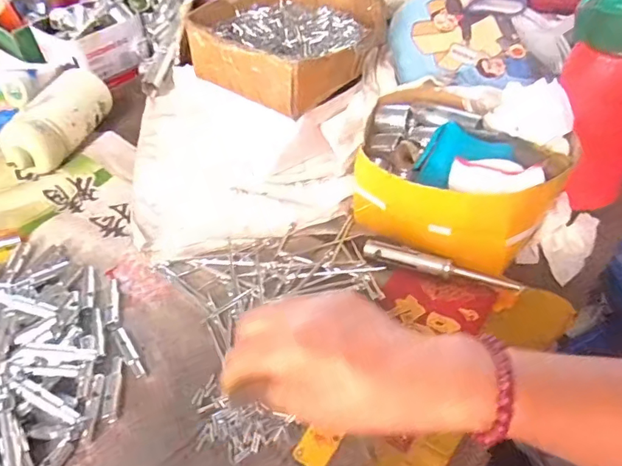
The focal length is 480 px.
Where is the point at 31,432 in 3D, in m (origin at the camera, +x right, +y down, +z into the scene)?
(-0.204, 0.146, 0.351)

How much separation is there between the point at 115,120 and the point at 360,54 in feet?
1.354

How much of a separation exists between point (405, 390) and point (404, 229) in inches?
7.62

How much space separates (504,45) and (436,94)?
0.524 ft

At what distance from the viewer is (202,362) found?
15.33 inches

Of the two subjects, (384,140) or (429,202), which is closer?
(429,202)

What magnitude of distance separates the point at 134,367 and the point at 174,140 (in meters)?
0.309

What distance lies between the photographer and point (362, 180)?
1.441 feet

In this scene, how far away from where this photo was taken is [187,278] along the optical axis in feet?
1.487

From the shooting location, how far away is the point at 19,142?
52.9 cm

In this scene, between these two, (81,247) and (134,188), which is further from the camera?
(134,188)

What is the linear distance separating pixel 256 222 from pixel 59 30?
18.40 inches

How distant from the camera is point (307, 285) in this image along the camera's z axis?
43.4cm

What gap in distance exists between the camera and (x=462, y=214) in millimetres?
383

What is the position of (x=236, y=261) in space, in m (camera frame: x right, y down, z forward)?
(-0.071, 0.028, 0.458)

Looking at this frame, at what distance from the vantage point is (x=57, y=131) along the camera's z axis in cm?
54.4

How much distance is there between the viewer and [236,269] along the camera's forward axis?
17.76 inches

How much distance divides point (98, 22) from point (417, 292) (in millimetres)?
593

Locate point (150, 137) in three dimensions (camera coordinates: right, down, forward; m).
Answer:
(-0.203, -0.121, 0.608)

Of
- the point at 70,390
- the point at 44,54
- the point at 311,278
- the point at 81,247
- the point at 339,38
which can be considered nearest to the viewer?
the point at 70,390

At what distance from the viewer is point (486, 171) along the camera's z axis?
1.288 feet

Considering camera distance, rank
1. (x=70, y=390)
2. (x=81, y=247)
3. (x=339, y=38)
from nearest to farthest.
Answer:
(x=70, y=390)
(x=81, y=247)
(x=339, y=38)
